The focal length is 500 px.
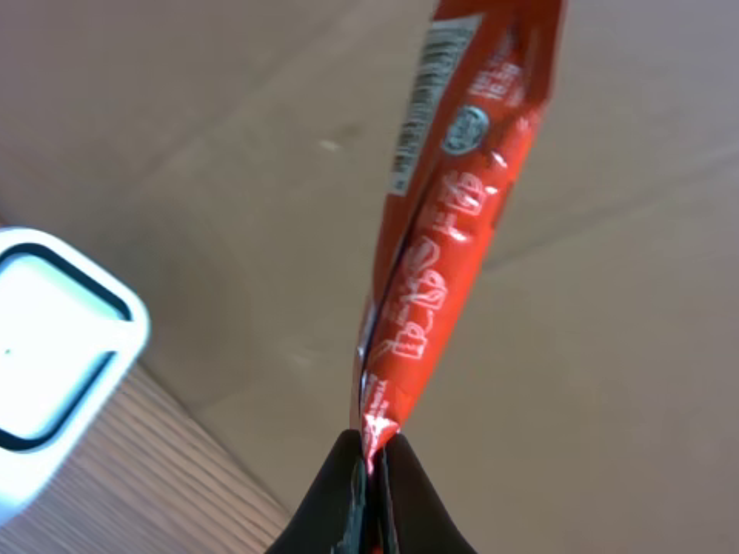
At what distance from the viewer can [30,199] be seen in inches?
13.08

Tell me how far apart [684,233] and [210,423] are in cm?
33.7

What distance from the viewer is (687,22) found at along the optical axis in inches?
7.59

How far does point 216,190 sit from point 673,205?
0.783 feet

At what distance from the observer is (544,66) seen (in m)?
0.073

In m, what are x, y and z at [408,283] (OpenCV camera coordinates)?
(0.006, 0.001, 0.077)

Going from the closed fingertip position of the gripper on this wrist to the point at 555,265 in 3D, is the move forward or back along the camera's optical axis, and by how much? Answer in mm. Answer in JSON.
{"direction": "forward", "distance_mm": 162}

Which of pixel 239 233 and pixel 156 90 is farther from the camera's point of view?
pixel 239 233

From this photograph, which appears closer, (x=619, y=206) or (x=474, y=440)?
(x=619, y=206)

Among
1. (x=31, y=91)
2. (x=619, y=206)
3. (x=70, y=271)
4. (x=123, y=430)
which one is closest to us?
(x=619, y=206)

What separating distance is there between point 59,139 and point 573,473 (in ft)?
1.262

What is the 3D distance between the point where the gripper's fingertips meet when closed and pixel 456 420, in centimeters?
24.6

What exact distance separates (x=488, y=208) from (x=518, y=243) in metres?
0.190

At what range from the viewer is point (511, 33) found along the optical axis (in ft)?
0.246

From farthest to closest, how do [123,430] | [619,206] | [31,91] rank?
[123,430] > [31,91] > [619,206]

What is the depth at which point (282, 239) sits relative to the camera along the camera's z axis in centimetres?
29.5

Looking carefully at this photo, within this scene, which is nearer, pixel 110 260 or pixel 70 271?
pixel 70 271

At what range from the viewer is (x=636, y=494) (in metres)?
0.317

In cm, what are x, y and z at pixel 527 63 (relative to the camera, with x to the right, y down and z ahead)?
(2.4, -3.2, 7.4)

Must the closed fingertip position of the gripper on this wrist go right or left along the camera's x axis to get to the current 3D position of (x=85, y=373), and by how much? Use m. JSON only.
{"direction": "left", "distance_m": 0.143}

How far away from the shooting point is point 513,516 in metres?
0.358

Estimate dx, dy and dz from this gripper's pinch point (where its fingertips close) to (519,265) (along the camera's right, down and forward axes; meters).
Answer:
(0.078, -0.041, 0.167)

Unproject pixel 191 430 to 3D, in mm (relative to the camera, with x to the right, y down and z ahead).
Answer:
(-130, 112, 368)

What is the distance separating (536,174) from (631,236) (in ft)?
0.183

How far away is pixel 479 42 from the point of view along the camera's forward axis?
77 millimetres

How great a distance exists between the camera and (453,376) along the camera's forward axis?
310mm

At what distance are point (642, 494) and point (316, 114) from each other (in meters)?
0.307
